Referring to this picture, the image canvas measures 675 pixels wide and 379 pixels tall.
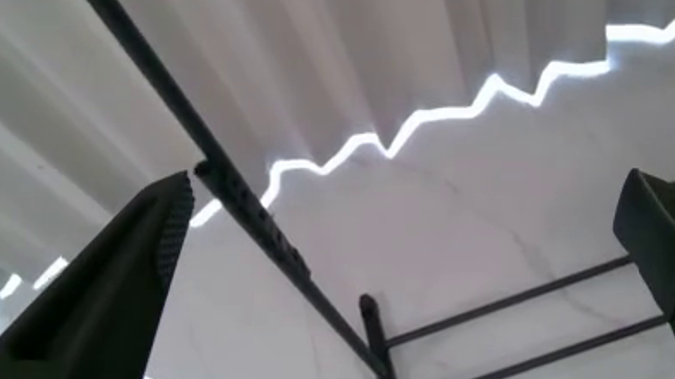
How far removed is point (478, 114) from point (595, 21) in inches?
14.01

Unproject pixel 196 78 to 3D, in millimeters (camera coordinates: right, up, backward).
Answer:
(-308, 246, -1250)

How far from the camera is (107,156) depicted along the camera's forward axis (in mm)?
1355

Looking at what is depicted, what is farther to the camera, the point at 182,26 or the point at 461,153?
the point at 461,153

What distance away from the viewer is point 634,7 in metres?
1.379

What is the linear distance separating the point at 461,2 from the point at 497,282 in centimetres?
63.8

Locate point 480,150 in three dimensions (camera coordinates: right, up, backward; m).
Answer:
(0.364, 0.101, -1.413)

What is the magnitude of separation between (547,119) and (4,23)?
1.200m

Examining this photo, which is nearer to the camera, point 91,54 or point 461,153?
point 91,54

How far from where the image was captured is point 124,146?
4.401ft

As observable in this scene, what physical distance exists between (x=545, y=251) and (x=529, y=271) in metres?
0.060

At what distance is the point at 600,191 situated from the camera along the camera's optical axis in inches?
49.50

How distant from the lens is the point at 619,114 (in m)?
1.347

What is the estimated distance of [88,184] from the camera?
138.8 centimetres

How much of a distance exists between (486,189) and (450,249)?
0.179 meters

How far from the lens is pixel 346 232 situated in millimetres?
1409

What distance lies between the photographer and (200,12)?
113.7cm

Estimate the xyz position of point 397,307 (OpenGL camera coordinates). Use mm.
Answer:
(138, -270, -1265)

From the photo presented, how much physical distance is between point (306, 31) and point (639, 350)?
95.0cm

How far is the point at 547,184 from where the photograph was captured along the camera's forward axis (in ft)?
4.293
